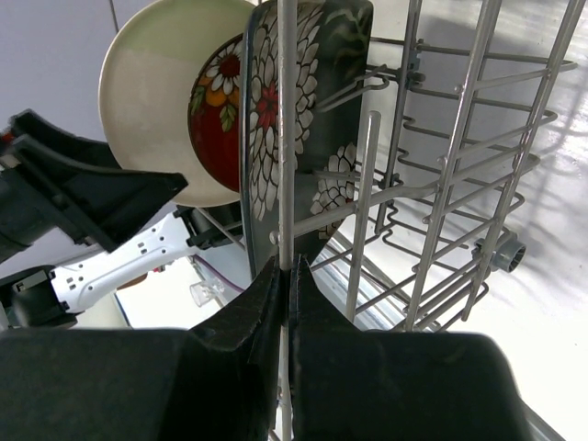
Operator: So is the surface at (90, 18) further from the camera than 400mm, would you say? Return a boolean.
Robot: true
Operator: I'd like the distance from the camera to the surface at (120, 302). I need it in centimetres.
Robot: ~118.5cm
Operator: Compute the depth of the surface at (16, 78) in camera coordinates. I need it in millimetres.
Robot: ~536mm
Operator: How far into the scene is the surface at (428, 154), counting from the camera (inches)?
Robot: ~13.5in
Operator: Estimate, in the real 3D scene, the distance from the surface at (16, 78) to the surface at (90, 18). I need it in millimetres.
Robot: ~143mm
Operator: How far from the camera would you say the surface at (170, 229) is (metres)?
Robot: ~0.511m
